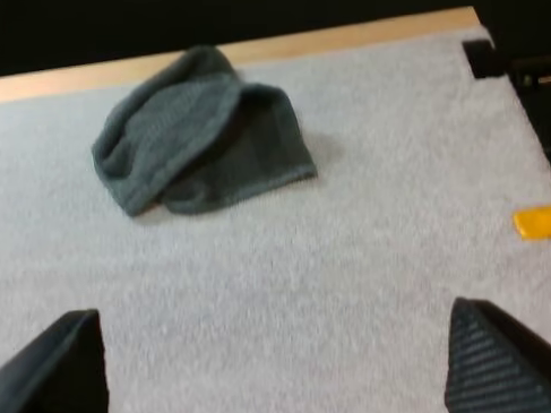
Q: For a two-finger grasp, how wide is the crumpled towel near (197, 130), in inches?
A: approx. 7 inches
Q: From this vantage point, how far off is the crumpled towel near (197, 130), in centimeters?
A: approx. 56 centimeters
